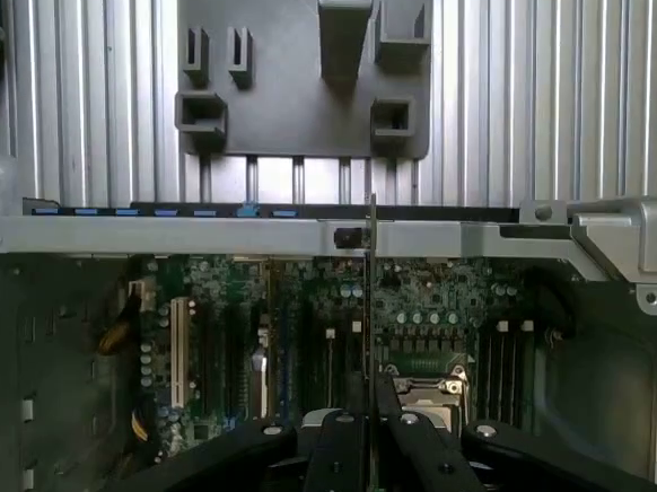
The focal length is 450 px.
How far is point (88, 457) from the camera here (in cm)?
29.9

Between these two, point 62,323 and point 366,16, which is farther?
point 62,323

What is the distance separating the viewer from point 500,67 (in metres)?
0.375

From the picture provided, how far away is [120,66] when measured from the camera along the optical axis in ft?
1.216

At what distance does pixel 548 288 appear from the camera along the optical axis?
0.334 m

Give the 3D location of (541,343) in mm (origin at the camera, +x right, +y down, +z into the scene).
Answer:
(173, 80, 358)

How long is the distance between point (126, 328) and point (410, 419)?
0.795ft

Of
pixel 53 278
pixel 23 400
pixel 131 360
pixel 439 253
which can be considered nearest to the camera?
pixel 439 253

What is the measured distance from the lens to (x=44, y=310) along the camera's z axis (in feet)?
0.820

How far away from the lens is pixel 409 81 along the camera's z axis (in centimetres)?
36.7

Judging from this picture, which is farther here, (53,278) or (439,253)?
(53,278)

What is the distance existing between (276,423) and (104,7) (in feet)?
1.307

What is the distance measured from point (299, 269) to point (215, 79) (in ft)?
0.562

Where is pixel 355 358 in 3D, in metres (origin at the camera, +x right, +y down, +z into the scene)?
(0.022, 0.091, 0.359)

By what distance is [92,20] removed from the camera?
0.369m

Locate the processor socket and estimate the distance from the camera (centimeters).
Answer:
(426, 394), 35.9 centimeters

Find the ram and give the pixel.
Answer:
(371, 302)

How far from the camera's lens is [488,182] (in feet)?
1.237

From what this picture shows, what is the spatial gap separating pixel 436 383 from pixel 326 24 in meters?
0.276

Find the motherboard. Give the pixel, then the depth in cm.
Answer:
(313, 335), 36.2 cm
